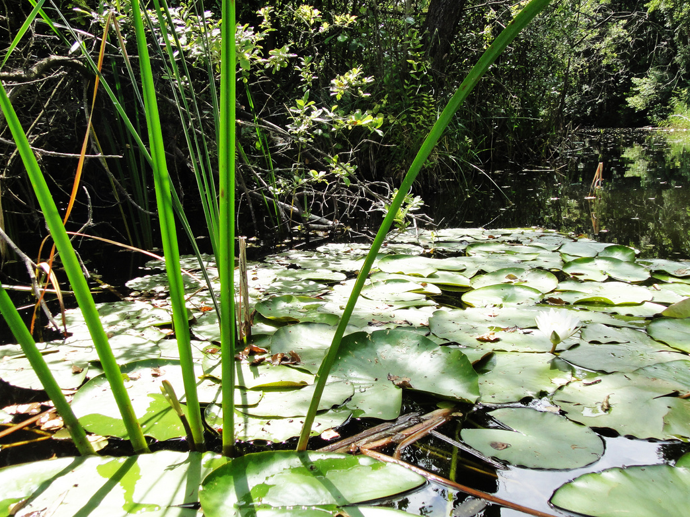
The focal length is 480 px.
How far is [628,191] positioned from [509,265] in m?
2.46

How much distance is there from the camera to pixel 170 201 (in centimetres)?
57

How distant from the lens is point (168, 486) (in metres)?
0.59

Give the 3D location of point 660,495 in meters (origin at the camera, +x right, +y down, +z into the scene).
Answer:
(0.38, 0.29, 0.55)

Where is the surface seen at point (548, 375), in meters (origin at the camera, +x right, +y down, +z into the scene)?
(0.38, 0.22, 0.87)

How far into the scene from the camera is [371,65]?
12.5 feet

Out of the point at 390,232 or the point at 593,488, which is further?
the point at 390,232

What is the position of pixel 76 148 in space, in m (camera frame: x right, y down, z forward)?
(-1.47, -0.60, 2.67)

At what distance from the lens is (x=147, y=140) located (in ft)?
9.16

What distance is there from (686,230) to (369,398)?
210cm

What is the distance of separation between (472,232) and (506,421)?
1596 mm

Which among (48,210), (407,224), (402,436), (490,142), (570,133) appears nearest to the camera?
(48,210)

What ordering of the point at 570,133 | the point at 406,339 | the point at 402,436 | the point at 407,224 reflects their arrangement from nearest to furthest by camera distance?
the point at 402,436
the point at 406,339
the point at 407,224
the point at 570,133

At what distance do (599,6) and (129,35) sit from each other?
11648 mm

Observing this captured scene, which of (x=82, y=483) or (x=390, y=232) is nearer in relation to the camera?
(x=82, y=483)

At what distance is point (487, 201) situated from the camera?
3420 mm

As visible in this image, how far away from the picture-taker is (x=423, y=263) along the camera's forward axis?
1651 millimetres

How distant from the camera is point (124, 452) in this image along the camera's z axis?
27.3 inches

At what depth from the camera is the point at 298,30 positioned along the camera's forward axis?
3461 millimetres

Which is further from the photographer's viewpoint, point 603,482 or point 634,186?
point 634,186

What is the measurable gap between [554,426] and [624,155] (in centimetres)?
686

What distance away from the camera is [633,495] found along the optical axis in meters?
0.55

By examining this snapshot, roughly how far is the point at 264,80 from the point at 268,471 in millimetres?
2606
